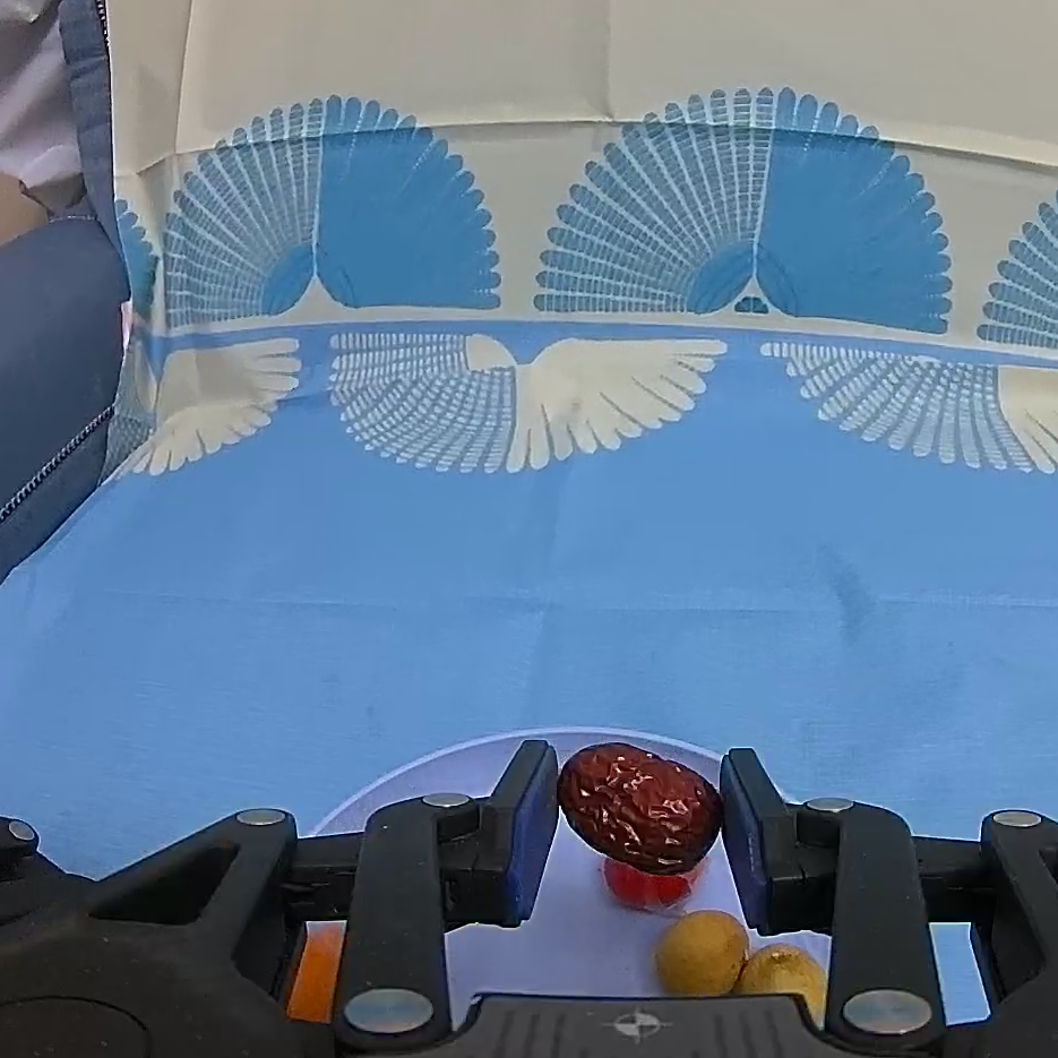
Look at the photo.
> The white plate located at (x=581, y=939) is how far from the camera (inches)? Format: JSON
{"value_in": 10.1}
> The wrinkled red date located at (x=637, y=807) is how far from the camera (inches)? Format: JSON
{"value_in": 5.0}
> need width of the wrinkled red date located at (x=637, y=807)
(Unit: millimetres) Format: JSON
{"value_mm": 18}
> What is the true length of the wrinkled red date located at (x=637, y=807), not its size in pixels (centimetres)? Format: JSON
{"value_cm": 2.6}
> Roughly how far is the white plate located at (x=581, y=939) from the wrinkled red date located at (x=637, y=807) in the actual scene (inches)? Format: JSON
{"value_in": 6.1}
